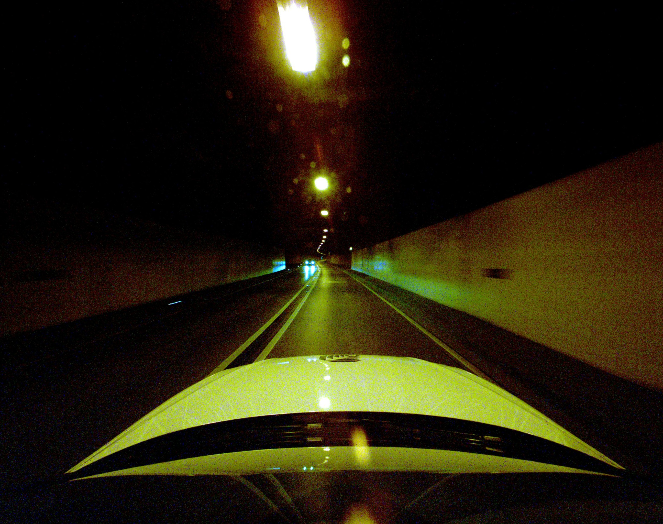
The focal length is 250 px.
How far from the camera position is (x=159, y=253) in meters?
8.75

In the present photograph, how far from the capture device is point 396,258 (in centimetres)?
1336

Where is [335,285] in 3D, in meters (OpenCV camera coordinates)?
(-0.05, 1.43, 14.25)

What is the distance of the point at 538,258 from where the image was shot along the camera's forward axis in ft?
13.7

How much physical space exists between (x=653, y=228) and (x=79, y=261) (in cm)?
1014

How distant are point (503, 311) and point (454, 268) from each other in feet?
7.26

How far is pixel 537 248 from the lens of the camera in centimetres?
421

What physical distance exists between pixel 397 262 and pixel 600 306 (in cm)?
1013

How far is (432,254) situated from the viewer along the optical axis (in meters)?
8.71

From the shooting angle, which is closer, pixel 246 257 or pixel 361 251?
pixel 246 257

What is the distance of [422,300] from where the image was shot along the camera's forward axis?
8.35 m

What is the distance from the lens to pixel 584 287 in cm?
340

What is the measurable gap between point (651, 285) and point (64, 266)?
32.8ft

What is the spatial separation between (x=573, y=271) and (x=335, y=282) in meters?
13.4

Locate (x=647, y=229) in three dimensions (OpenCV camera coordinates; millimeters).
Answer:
(3389, -328, 2698)

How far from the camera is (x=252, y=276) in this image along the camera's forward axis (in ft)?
63.3

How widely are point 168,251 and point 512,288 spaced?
1069cm

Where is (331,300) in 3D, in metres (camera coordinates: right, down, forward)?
(-0.17, 1.47, 9.26)

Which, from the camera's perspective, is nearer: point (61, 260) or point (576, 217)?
point (576, 217)

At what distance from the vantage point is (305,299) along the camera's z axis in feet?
31.3

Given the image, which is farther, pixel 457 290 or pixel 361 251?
pixel 361 251

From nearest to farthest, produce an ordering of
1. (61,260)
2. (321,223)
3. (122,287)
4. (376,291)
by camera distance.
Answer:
1. (61,260)
2. (122,287)
3. (376,291)
4. (321,223)

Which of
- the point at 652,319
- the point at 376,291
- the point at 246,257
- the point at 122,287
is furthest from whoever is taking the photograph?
the point at 246,257
